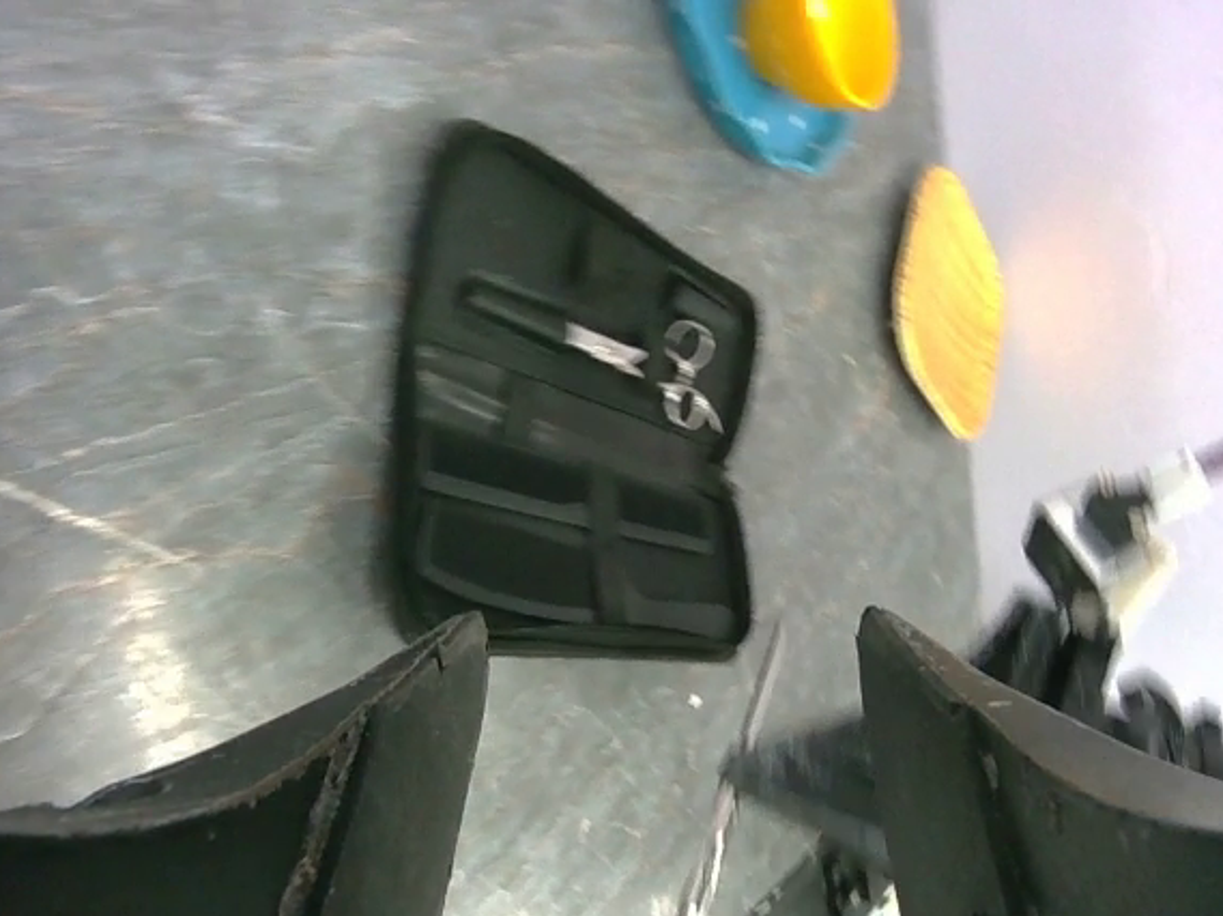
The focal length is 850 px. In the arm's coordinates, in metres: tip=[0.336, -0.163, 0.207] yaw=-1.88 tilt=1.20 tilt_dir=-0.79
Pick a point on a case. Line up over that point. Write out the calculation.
Case: pixel (566, 514)
Going straight down, the gripper lands at: (217, 612)
Error right in the image: about 0.139 m
Error up in the image: about 0.041 m
Image right, in the arm's axes = (cos(yaw), sin(yaw)) = (cos(-1.88), sin(-1.88)) = (-0.304, -0.953)
Image up, in the arm's axes = (-sin(yaw), cos(yaw)) = (0.953, -0.304)
Move = error right * image right + error up * image up = 0.139 * (-0.304, -0.953) + 0.041 * (0.953, -0.304) = (-0.003, -0.145) m
Goal = tip + move = (0.336, -0.163) + (-0.003, -0.145) = (0.333, -0.308) m
Distance to move = sqrt((-0.003)^2 + (-0.145)^2) = 0.145 m
Lined up already (within 0.02 m)? 0.145 >= 0.02, so no
